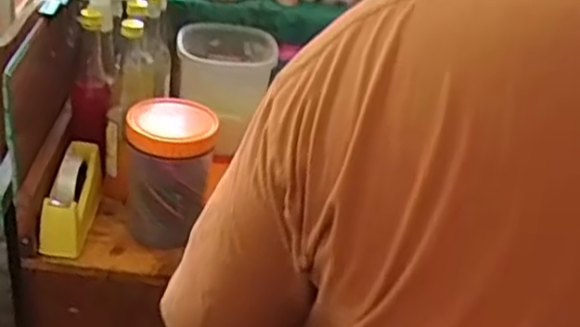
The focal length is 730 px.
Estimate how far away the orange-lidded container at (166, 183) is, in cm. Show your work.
Edges: (176, 98), (151, 248)
Real span ≈ 21.7 cm
Span in pixels = √((176 - 151)² + (248 - 98)²) = 152 px
Distance = focal length × real span / span in pixels = 730 × 21.7 / 152 = 104.2 cm
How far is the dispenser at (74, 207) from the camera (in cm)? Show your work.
Edges: (93, 143), (52, 257)
Real span ≈ 17.3 cm
Span in pixels = √((93 - 52)² + (257 - 143)²) = 121 px
Distance = focal length × real span / span in pixels = 730 × 17.3 / 121 = 104.4 cm
